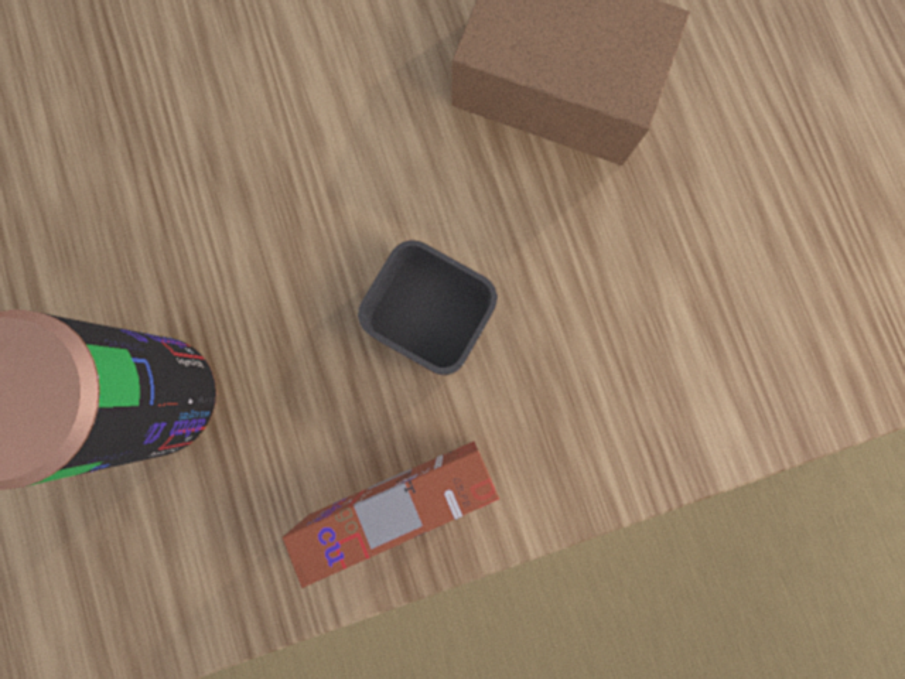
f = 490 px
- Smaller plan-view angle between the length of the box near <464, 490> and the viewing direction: 66°
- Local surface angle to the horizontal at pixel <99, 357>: 89°
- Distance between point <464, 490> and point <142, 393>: 0.163 m
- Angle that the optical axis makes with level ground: 84°
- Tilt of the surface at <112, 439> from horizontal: 90°
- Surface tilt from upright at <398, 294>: 90°
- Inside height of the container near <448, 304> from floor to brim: 0.027 m
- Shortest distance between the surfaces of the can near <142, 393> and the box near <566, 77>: 0.229 m
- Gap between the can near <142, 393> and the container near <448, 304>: 0.099 m
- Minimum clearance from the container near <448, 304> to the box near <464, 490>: 0.044 m
